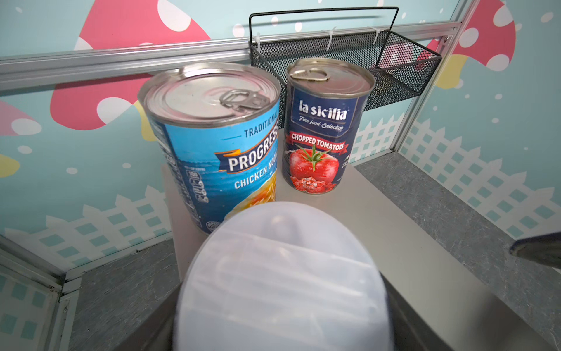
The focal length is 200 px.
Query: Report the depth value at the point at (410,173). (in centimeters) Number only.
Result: 77.4
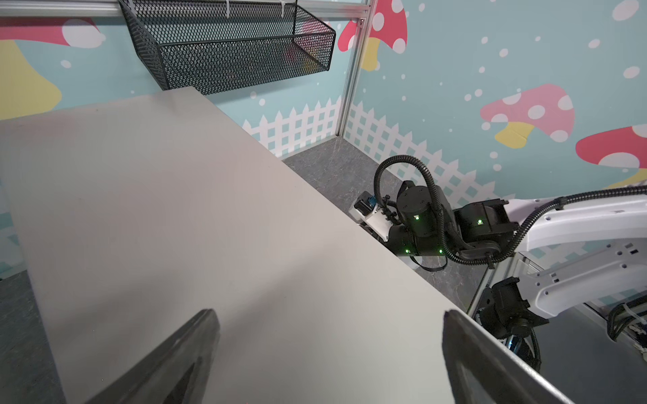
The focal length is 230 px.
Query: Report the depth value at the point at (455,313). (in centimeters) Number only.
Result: 9.1
